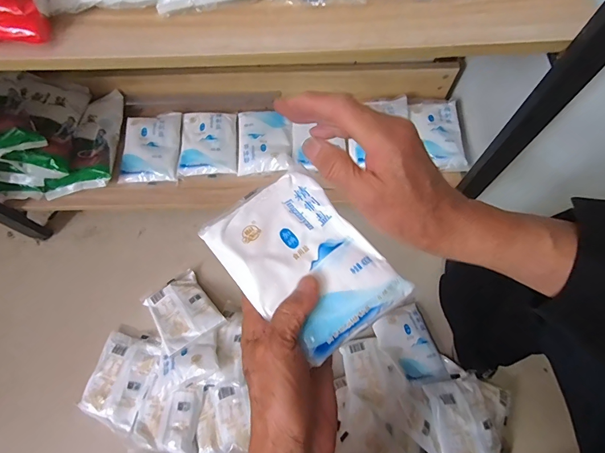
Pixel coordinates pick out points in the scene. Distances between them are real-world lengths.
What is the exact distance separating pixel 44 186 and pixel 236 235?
1.921 ft

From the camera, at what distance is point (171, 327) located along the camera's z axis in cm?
69.6

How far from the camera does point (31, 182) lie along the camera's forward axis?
0.672m

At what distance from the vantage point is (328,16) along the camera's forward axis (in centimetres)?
39.2

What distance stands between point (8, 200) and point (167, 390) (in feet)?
1.547

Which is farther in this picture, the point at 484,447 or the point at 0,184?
the point at 0,184

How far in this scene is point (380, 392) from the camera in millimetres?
638

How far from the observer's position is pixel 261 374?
248 millimetres

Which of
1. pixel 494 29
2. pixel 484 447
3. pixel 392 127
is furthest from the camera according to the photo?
pixel 484 447

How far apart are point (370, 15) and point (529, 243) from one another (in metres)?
0.290

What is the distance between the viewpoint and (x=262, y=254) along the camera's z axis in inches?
11.82

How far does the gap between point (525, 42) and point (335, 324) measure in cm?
34.2

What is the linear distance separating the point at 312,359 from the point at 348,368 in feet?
1.462

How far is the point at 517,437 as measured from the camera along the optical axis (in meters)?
0.683

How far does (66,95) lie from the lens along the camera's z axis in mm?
702

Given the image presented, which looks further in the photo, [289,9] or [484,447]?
[484,447]

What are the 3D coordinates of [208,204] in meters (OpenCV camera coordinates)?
(-0.190, -0.045, 0.738)

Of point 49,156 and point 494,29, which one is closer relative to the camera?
point 494,29

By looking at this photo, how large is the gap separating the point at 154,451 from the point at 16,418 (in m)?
0.322

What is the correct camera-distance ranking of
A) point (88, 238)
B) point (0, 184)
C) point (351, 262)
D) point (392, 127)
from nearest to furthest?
point (392, 127)
point (351, 262)
point (0, 184)
point (88, 238)

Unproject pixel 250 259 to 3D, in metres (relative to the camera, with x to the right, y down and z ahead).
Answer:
(-0.042, 0.026, 0.296)

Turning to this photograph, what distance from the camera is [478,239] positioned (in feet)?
0.813

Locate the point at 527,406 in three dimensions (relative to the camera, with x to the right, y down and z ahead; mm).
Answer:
(427, 341, 694)
